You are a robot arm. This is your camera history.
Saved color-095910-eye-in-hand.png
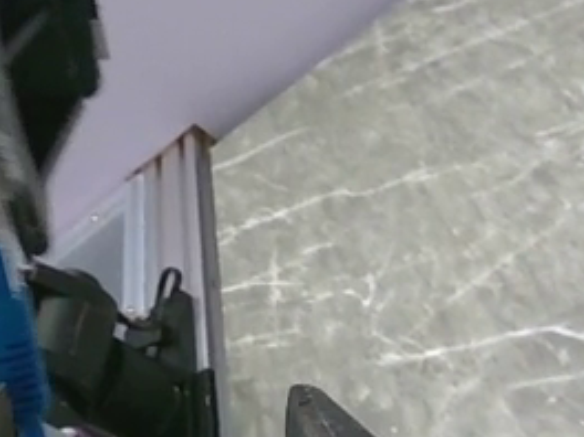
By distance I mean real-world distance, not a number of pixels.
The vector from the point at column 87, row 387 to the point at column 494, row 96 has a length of 12.5 in.
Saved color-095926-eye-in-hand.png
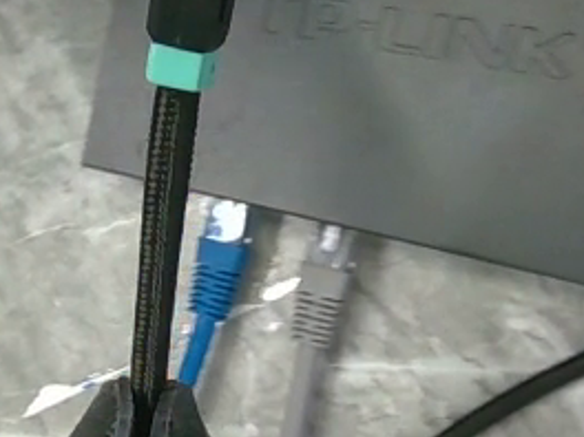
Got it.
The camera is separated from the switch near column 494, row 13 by 8.4 in.
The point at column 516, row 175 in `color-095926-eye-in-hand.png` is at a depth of 8.3 in.
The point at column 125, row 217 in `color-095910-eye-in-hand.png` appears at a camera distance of 32.2 in.
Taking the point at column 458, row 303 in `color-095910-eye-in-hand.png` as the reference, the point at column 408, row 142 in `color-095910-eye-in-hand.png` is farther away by 4.2 in.
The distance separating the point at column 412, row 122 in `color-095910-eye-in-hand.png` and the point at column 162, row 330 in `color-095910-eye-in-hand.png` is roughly 9.3 in.
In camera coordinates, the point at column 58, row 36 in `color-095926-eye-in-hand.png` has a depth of 10.7 in.
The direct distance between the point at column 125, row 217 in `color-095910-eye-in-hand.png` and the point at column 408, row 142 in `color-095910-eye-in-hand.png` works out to 12.4 in.
